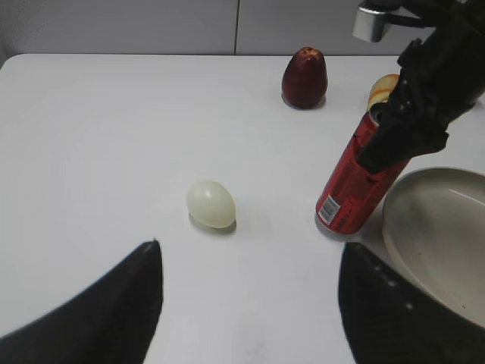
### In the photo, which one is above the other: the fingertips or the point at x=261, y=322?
the fingertips

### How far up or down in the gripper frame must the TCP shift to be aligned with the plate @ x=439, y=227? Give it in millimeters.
down: 125 millimeters

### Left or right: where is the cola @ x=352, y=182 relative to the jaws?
right

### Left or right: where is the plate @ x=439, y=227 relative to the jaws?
right

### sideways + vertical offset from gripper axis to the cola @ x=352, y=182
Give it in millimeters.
right: 95 millimeters, down: 56 millimeters

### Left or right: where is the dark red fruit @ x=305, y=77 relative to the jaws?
right

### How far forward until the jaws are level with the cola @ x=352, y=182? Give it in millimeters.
213 millimeters

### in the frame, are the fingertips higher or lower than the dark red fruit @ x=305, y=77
lower

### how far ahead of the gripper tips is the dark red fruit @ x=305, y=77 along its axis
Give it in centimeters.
42.8 centimeters

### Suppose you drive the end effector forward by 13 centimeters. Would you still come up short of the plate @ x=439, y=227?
yes

